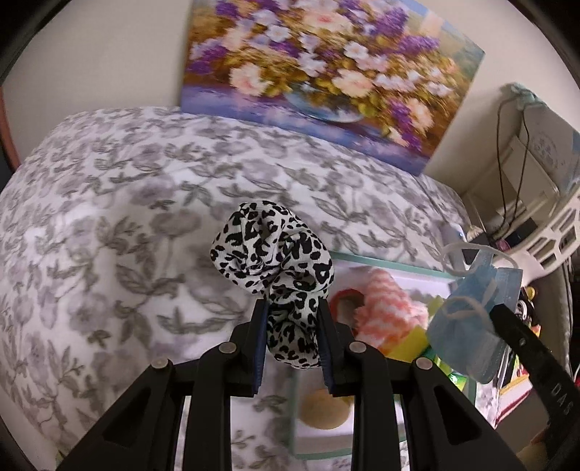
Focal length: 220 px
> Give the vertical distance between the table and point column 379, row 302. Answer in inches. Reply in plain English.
It's 2 inches up.
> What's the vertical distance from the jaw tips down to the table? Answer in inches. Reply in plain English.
The tips are 4 inches up.
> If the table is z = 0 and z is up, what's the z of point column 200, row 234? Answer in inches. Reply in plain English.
Its height is 0 inches.
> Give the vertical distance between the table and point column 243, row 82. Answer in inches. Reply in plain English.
It's 3 inches up.
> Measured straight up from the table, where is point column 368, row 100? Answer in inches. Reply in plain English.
It's 5 inches up.
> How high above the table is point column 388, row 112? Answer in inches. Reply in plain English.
Its height is 5 inches.
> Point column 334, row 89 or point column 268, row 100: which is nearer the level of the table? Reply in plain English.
It's point column 268, row 100.
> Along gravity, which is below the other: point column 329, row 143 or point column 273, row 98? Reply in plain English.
Point column 329, row 143 is lower.
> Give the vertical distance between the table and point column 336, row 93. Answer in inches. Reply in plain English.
Its height is 4 inches.
